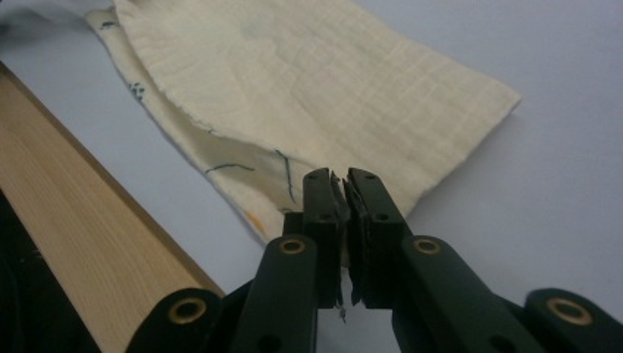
depth from camera for the spot at (365, 294)

About 78 millimetres.

depth from camera for the spot at (585, 121)

About 156 millimetres.

depth from camera for the spot at (93, 289)

About 152 millimetres.

depth from camera for the spot at (516, 277)

About 124 millimetres.

depth from camera for the spot at (193, 63)

About 208 millimetres.

depth from camera for the spot at (110, 112)

About 206 millimetres.

i need the depth for the spot at (457, 56)

Depth: 192 millimetres.

How long would a straight line from the spot at (93, 289) to the spot at (365, 294) be?

~141 millimetres

